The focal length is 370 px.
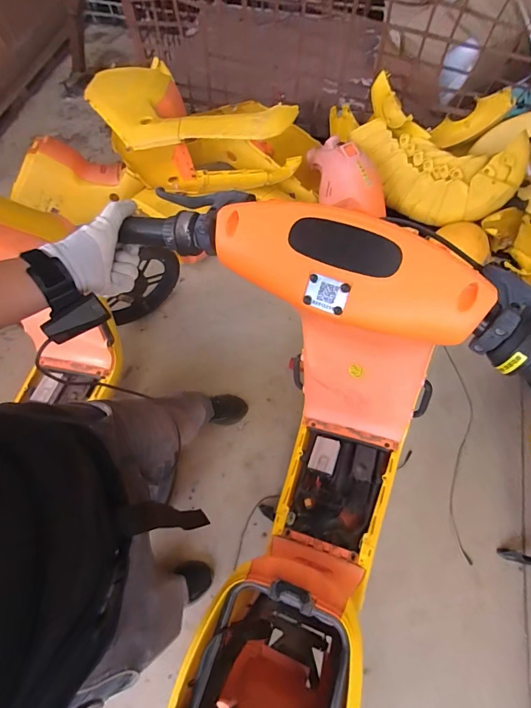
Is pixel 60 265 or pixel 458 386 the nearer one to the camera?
pixel 60 265

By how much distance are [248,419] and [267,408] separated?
0.08 metres

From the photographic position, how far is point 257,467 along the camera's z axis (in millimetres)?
1315

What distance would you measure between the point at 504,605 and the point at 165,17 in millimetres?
3238

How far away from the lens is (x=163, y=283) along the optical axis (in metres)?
1.46

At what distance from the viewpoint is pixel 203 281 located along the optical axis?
161.9cm

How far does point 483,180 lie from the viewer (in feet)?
4.25

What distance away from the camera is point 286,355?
4.835 feet

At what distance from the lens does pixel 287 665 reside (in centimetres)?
85.5

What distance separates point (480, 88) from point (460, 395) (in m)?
1.29

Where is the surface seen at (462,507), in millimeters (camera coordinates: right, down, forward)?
(692, 539, 1301)

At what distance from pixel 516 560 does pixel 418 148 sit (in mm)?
1456

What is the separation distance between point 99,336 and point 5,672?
937mm

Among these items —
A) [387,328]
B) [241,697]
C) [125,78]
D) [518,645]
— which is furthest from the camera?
[125,78]

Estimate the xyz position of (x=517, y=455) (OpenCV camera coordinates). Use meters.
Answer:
(0.927, 0.373, 1.363)

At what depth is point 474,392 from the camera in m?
1.43

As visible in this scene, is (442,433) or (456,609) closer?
(456,609)

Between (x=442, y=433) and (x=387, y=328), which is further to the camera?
(x=442, y=433)

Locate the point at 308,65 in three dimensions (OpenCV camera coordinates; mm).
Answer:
(180, -1196, 1533)

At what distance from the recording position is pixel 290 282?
1.346 feet

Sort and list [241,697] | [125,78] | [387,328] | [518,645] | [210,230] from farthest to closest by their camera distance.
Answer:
[125,78]
[518,645]
[241,697]
[210,230]
[387,328]

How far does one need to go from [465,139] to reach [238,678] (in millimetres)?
1912

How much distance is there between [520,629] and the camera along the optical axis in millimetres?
1162
